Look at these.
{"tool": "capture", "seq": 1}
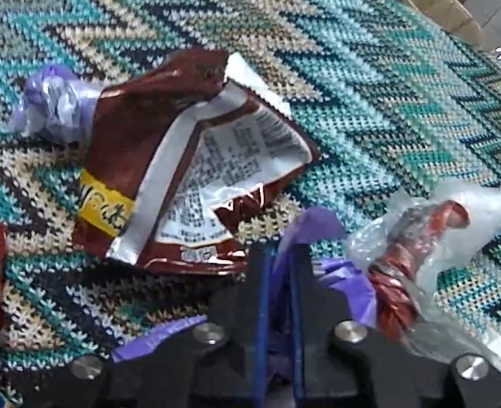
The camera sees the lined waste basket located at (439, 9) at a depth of 0.89 m.
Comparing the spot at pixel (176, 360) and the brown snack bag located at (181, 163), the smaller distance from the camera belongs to the spot at pixel (176, 360).
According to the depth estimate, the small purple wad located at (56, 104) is 0.14 m from the camera.
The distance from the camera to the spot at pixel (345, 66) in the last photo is 0.25 m.
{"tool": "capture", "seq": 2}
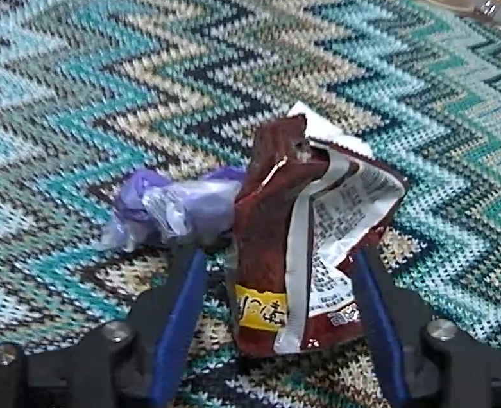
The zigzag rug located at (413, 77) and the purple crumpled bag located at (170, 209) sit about 0.21 m from each other.
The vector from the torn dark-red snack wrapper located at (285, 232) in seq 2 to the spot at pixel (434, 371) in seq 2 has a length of 0.08 m.
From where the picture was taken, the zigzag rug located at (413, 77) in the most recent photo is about 0.26 m away.
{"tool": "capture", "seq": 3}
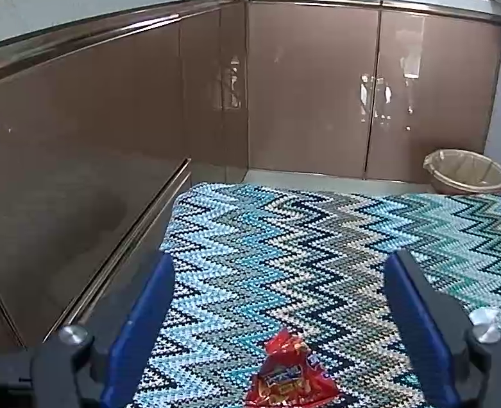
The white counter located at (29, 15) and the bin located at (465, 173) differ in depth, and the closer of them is the white counter.
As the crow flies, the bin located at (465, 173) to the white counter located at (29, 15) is 1.32 m.
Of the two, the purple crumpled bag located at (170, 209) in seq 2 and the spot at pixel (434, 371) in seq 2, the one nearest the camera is the spot at pixel (434, 371) in seq 2.
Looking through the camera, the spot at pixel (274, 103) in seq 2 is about 0.23 m away.
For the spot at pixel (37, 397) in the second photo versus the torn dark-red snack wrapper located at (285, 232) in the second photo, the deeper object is the torn dark-red snack wrapper located at (285, 232) in the second photo.
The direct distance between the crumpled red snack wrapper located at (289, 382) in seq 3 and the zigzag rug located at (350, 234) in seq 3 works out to 0.27 m.
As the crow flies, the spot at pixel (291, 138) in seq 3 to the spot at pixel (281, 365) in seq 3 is 1.20 m.
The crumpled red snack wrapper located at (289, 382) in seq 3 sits 0.32 m from the camera.
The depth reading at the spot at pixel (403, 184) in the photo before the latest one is 0.19 m.
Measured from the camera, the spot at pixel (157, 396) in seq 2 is 0.07 m away.
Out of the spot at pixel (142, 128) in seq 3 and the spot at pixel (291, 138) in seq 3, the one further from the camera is the spot at pixel (291, 138) in seq 3.
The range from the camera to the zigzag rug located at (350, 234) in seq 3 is 0.54 m.
